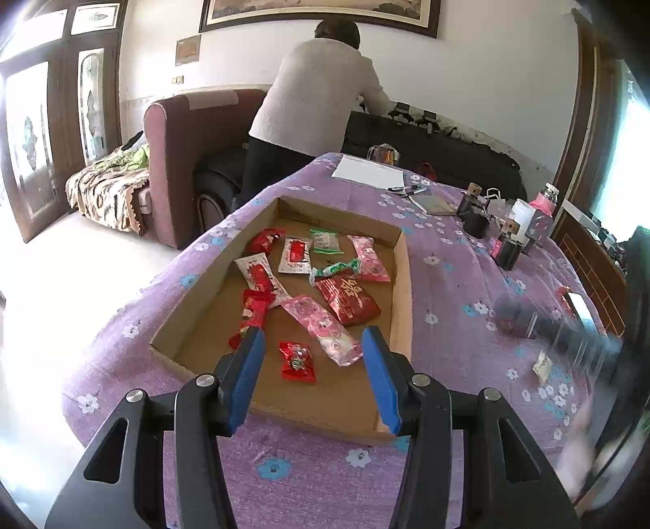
distance from point x=162, y=332 to point x=244, y=393 (cm) = 14.8
distance from point x=378, y=309 to point x=421, y=242 (cm) = 20.5
distance from point x=114, y=363 to point x=179, y=211 (cm) = 133.3
camera-to-point x=421, y=242 distance (cm) = 41.2
